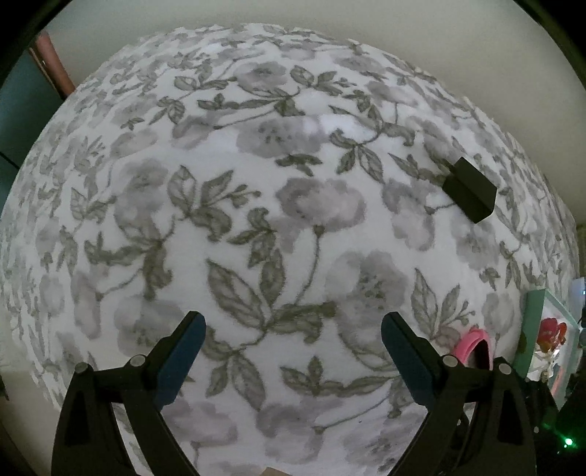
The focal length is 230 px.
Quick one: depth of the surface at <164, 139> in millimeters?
Approx. 178mm.
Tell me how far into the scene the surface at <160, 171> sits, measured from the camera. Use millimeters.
Approx. 167mm.
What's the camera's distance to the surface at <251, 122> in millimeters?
Approx. 170mm.
